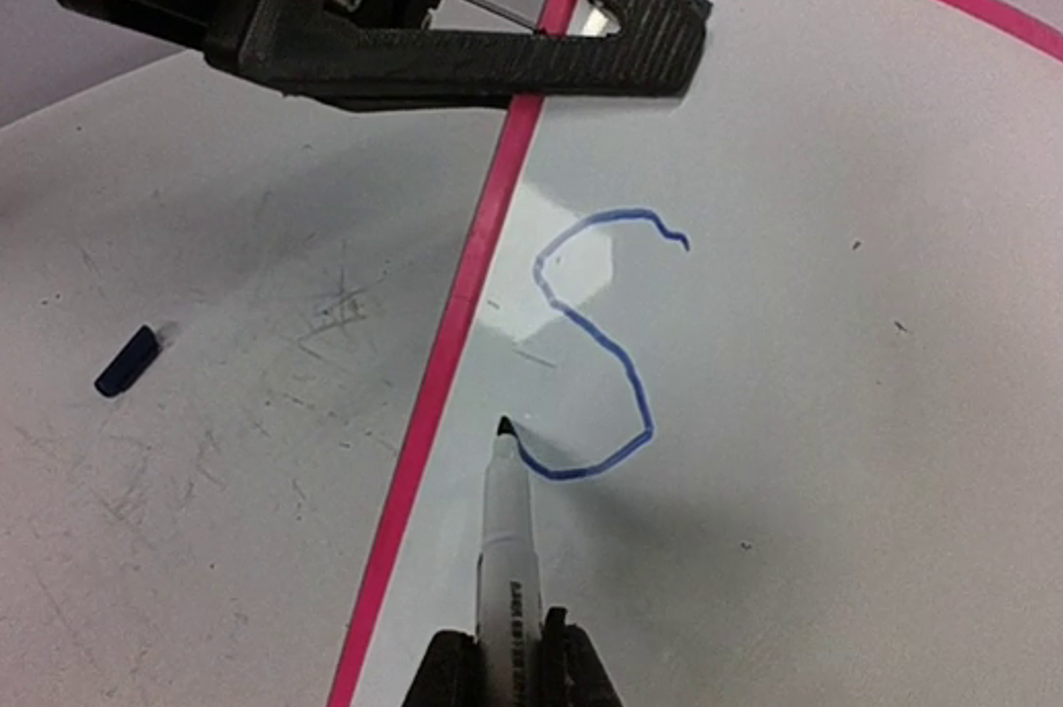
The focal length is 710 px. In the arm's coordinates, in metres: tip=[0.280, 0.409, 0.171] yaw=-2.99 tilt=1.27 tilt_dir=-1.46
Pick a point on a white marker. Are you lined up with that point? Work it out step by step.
White marker: at (506, 560)
Spot straight below the gripper: (520, 657)
Error right in the image ≈ -0.003 m
Error up in the image ≈ 0.016 m
Image right, in the arm's axes = (cos(yaw), sin(yaw)) = (cos(-2.99), sin(-2.99)) = (-0.989, -0.151)
Image up, in the arm's axes = (-sin(yaw), cos(yaw)) = (0.151, -0.989)
Move = error right × image right + error up × image up = -0.003 × (-0.989, -0.151) + 0.016 × (0.151, -0.989) = (0.005, -0.015) m
Target = tip + move = (0.280, 0.409) + (0.005, -0.015) = (0.285, 0.394) m
Length of the move = √(0.005² + (-0.015)²) = 0.016 m
Lined up (within 0.02 m)? 0.016 < 0.02, so yes
